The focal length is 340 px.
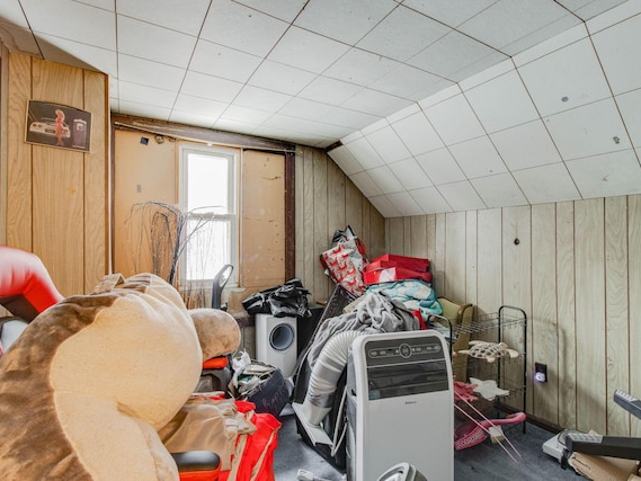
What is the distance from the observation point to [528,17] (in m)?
1.48

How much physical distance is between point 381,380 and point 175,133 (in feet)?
8.23

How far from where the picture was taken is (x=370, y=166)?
3.23 metres

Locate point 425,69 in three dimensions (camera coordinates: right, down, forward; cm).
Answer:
(59, -96, 192)

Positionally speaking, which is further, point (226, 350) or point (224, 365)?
point (224, 365)

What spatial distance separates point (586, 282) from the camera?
7.14 ft

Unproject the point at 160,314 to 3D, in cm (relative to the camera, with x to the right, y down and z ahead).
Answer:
(-36, 17, 78)

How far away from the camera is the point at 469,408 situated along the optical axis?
226cm

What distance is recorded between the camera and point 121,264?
2664 millimetres

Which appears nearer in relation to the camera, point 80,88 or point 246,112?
point 80,88

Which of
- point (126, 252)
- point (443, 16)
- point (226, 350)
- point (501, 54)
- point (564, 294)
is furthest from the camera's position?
point (126, 252)

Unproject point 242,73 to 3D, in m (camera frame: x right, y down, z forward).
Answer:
(-0.46, -0.98, 2.02)

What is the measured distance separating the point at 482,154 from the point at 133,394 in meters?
2.43

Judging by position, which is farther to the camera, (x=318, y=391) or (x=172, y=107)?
(x=172, y=107)

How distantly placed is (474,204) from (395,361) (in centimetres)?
175

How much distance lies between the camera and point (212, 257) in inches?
119

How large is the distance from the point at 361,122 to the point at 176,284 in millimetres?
1980

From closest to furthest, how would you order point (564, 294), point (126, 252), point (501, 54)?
point (501, 54)
point (564, 294)
point (126, 252)

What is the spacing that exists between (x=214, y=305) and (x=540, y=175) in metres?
2.32

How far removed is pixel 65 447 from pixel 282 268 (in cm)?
275

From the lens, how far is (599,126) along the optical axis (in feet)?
5.92

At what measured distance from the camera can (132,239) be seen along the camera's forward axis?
2701 millimetres

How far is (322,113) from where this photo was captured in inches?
102
